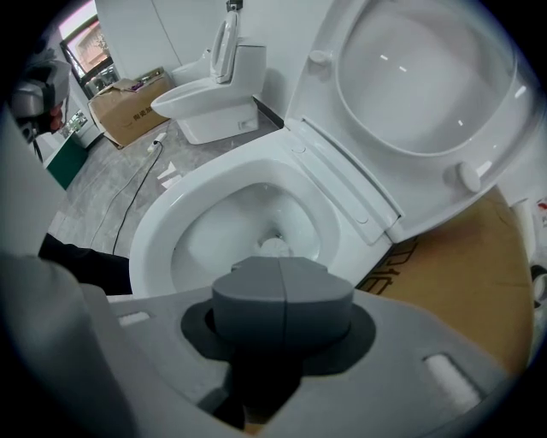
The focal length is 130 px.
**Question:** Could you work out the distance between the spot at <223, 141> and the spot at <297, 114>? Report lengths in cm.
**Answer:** The segment joining the spot at <223, 141> and the spot at <297, 114> has a length of 83.3 centimeters.

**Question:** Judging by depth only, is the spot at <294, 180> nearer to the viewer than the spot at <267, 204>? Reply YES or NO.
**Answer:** YES

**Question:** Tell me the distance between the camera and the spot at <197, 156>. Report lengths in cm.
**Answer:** The z-distance from the camera to the spot at <197, 156> is 80.5 centimeters.

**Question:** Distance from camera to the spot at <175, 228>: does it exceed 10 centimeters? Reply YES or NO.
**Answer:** YES

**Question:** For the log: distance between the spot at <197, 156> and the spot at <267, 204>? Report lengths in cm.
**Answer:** In the real scene, the spot at <197, 156> and the spot at <267, 204> are separated by 78.0 centimeters, point to point.

